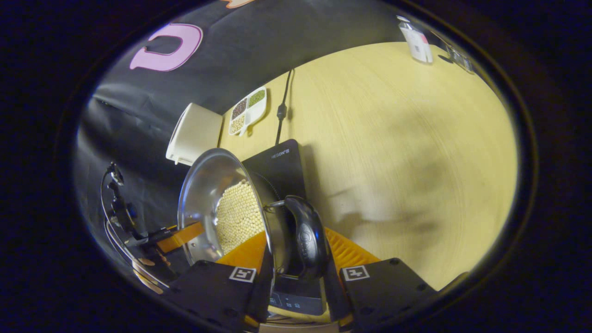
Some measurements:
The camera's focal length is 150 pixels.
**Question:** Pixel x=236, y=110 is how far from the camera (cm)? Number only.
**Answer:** 43.9

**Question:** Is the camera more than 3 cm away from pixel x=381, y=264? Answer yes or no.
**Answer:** yes

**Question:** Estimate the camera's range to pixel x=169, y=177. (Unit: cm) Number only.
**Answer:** 56.3

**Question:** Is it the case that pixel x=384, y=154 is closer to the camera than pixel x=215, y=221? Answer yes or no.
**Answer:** yes

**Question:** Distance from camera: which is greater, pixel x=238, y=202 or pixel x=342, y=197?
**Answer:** pixel x=238, y=202

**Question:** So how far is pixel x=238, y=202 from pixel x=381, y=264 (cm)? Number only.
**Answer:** 24.1

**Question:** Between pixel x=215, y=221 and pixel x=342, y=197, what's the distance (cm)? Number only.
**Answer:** 27.4

